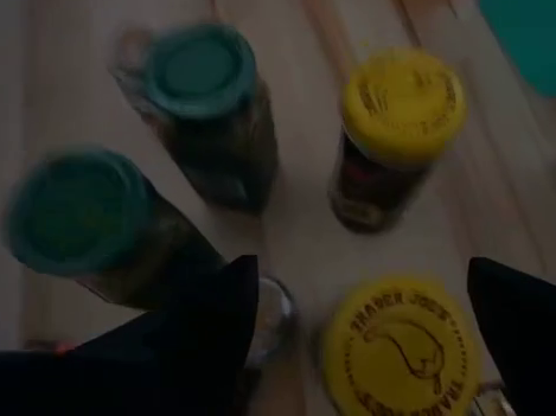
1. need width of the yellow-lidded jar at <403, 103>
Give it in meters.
0.041
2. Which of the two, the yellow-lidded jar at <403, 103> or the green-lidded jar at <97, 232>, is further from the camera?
yellow-lidded jar
